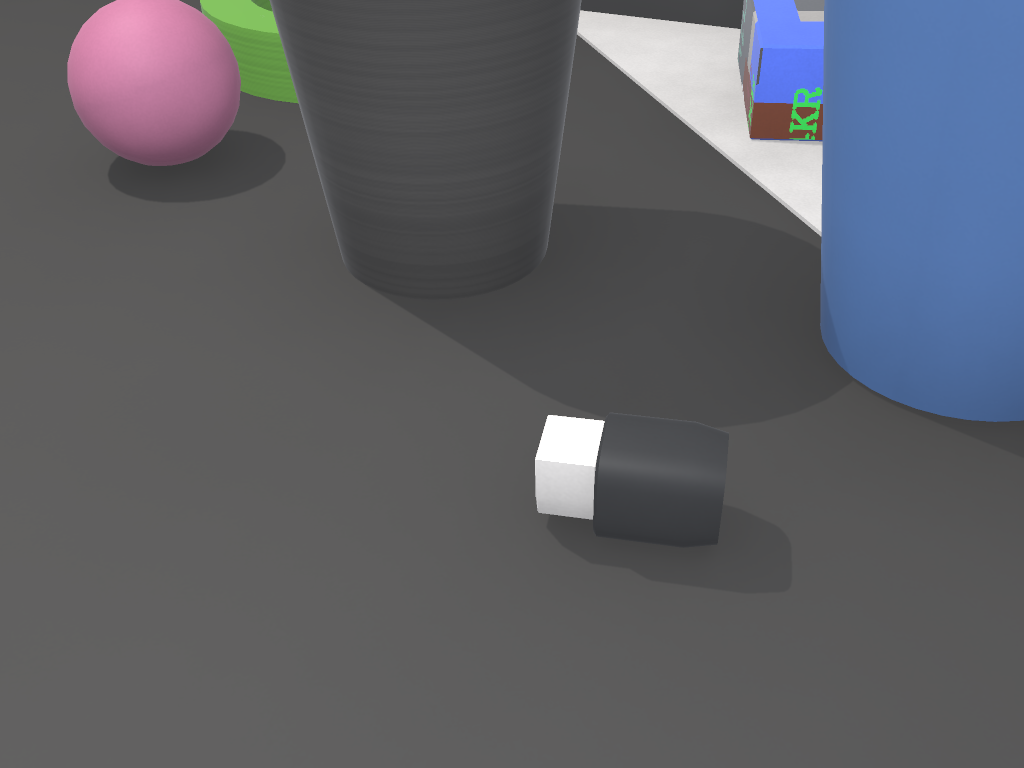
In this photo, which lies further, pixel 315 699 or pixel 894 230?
pixel 894 230

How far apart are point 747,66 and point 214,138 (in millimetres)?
173

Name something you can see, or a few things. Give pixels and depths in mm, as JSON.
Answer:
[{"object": "ball", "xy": [154, 81], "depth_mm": 300}]

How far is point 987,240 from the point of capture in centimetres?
19.4

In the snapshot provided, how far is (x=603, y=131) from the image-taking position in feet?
1.139

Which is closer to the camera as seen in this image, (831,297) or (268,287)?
(831,297)

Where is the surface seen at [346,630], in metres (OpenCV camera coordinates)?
(-0.028, 0.042, 0.183)

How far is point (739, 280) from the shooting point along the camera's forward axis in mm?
272

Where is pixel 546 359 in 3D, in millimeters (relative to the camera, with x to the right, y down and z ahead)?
(8, -6, 246)

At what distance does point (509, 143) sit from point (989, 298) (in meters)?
0.107

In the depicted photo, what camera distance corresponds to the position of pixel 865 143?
0.660 feet

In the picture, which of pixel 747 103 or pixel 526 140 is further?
pixel 747 103

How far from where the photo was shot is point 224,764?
16.3cm

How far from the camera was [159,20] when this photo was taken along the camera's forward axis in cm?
30.3

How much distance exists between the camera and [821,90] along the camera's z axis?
1.063 feet

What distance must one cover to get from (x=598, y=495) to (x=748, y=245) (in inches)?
4.78

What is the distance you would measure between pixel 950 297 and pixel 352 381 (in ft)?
0.413

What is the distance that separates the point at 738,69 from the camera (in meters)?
0.385
